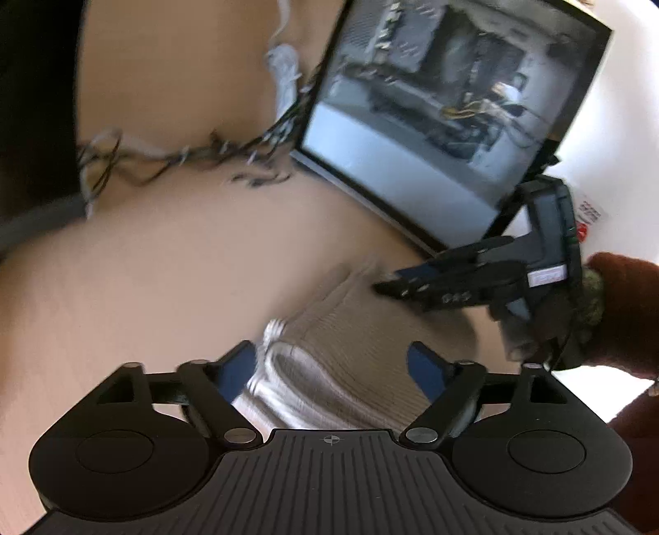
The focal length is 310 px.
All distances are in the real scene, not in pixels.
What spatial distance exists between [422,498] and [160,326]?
0.24 m

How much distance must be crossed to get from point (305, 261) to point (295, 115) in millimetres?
286

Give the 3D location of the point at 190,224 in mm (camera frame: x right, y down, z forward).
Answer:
(-159, -53, 320)

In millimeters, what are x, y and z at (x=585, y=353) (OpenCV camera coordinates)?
(247, 80, 211)

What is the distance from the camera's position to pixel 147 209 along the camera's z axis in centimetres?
30.8

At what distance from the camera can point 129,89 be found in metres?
0.26

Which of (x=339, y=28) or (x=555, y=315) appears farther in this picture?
(x=339, y=28)

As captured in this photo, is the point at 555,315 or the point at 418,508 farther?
the point at 555,315

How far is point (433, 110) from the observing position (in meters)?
0.34

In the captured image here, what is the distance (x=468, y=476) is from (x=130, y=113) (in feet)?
1.43

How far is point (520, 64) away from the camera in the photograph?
0.24 metres

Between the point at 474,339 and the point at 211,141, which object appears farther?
the point at 211,141

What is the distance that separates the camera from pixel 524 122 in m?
0.27

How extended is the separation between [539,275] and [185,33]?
461mm

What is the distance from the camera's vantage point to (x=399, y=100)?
0.36 meters

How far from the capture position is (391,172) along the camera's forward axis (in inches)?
16.10

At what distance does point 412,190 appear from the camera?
40.0cm
